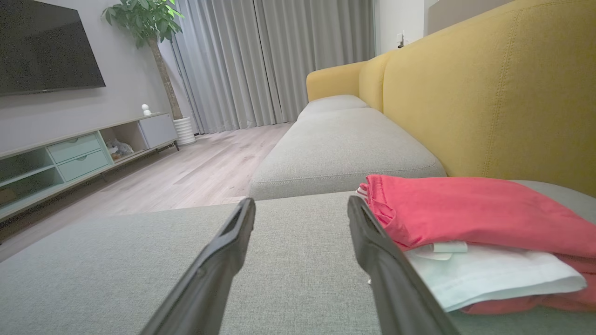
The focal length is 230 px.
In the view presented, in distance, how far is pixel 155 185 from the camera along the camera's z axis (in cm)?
184.5

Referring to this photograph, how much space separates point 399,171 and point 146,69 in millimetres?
3575

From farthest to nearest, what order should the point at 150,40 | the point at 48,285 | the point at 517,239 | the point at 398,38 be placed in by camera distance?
the point at 150,40 → the point at 398,38 → the point at 48,285 → the point at 517,239

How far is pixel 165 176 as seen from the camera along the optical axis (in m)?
2.019

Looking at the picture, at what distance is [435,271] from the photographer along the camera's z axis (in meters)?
0.191

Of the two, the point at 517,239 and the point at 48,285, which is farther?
the point at 48,285

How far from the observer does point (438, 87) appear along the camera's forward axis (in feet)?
2.176

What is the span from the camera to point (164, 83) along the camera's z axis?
302.5cm

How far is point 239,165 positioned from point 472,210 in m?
1.908

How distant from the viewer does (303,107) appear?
3.596 metres

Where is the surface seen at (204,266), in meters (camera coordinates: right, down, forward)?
(-0.031, 0.026, 0.075)

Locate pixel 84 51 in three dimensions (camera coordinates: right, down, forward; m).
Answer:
(-2.066, -1.306, 2.111)

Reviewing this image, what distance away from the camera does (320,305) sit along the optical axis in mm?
212

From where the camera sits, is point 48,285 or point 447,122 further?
point 447,122

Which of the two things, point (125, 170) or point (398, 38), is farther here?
point (125, 170)

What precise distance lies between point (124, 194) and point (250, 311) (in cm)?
204.1

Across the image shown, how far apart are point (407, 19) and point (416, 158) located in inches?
68.74

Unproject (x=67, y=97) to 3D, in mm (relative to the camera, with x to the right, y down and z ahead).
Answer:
(-2133, -825, 2023)

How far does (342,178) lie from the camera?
612mm

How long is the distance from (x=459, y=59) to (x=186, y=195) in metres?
1.570

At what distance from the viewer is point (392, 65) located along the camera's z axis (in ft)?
4.011

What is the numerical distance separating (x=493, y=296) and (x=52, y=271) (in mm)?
551

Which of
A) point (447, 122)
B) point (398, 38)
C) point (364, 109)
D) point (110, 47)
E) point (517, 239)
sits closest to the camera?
point (517, 239)
